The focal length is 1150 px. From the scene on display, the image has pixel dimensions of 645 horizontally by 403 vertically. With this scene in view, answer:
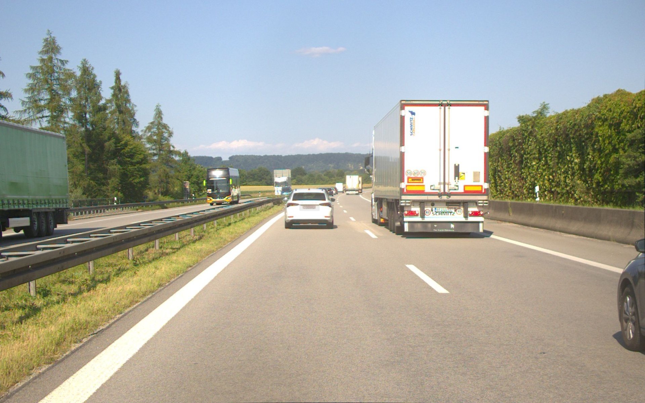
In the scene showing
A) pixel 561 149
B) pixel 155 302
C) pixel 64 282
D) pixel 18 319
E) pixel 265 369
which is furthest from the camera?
pixel 561 149

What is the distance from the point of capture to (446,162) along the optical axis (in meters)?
32.7

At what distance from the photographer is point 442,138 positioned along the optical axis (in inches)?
1290

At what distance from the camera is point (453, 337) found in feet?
38.0

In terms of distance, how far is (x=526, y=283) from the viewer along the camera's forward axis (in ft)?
58.7

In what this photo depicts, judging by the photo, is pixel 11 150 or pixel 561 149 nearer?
pixel 11 150

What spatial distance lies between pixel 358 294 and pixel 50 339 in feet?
21.3

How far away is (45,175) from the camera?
1620 inches

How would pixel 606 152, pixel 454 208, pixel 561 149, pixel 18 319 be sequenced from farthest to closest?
pixel 561 149
pixel 606 152
pixel 454 208
pixel 18 319

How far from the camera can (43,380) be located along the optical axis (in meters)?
8.94

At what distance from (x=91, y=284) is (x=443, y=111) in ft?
59.9

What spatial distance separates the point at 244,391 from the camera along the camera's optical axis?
27.8 feet

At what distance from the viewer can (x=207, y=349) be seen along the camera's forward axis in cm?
1067

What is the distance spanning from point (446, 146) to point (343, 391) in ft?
80.5

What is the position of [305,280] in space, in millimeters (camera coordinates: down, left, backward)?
(1322, 242, -18337)

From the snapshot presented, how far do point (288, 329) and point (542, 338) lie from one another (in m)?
2.65

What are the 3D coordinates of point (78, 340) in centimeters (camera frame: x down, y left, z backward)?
(135, 230, -1094)

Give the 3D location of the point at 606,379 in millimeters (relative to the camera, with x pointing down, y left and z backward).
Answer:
(1429, -2252, -9066)

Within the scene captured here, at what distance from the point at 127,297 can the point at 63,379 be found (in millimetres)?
5641

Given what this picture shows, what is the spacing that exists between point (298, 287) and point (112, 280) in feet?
9.14

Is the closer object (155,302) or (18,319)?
(18,319)

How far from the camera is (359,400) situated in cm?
817

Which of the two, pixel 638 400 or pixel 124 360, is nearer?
pixel 638 400
